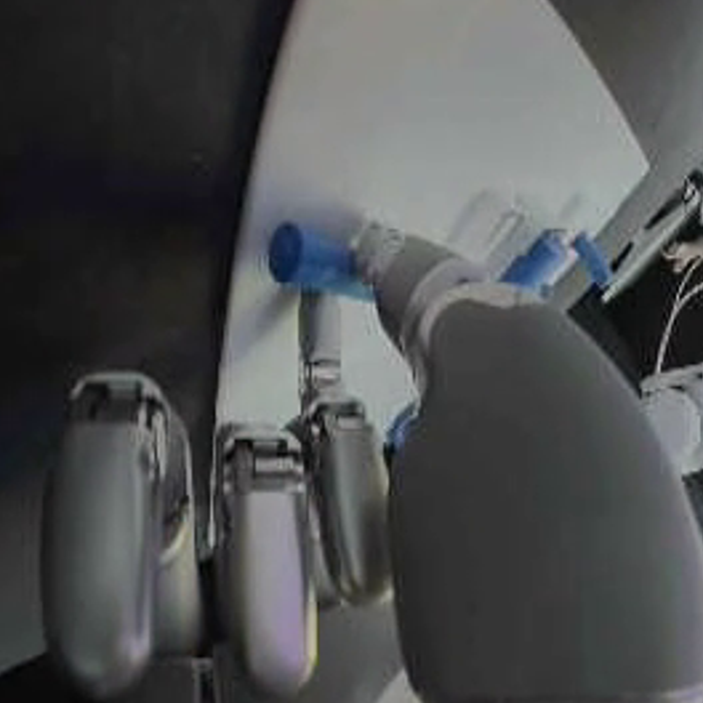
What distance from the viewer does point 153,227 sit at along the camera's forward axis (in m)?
0.082

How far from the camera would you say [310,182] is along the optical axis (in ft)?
0.315

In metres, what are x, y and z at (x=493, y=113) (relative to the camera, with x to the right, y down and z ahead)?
(0.049, -0.070, 0.112)

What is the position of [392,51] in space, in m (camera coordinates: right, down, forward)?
(0.009, -0.060, 0.078)

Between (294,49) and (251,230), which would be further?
(251,230)

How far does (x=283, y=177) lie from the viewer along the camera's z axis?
9.0cm

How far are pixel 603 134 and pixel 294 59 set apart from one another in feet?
0.616

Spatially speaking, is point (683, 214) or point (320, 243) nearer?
point (320, 243)

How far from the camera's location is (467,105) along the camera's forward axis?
104 mm

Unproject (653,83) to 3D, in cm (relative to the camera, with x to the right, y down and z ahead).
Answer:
(18.0, -14.0, 14.8)

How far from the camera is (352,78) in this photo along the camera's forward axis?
7.9 centimetres

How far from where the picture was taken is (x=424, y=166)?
117 mm

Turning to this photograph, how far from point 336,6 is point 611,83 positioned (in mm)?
156

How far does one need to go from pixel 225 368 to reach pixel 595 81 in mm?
188

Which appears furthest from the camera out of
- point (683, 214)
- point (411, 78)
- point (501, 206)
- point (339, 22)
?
point (683, 214)

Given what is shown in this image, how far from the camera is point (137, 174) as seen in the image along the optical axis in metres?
0.071

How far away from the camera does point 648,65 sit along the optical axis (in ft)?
0.432

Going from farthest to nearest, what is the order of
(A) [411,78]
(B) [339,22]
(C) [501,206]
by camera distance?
1. (C) [501,206]
2. (A) [411,78]
3. (B) [339,22]

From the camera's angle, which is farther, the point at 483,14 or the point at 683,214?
the point at 683,214

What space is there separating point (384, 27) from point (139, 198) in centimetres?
6.5

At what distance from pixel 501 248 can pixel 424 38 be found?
0.110 meters

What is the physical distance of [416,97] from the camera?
9.2 centimetres

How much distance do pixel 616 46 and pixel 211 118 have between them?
16.8 cm
